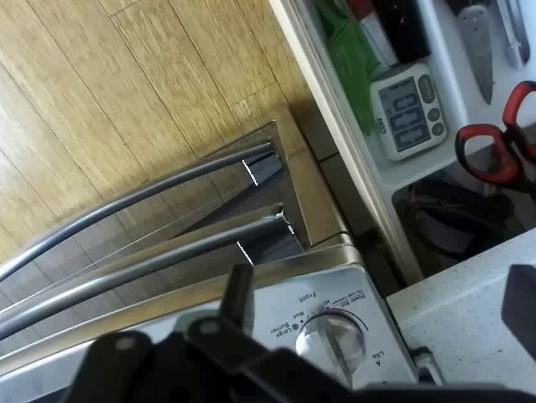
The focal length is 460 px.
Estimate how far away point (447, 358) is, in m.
0.378
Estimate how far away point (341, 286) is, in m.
0.335
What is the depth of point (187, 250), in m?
0.447
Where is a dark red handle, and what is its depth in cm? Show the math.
Position in the image: (504, 176)
Opposite edges: (481, 180), (495, 126)
Size in the image = √((495 − 481)² + (180 − 126)²) = 56 px
Real size ≈ 5.3 cm
Distance from the camera = focal length × real size ÷ size in the image = 460 × 5.3 ÷ 56 = 43.5 cm
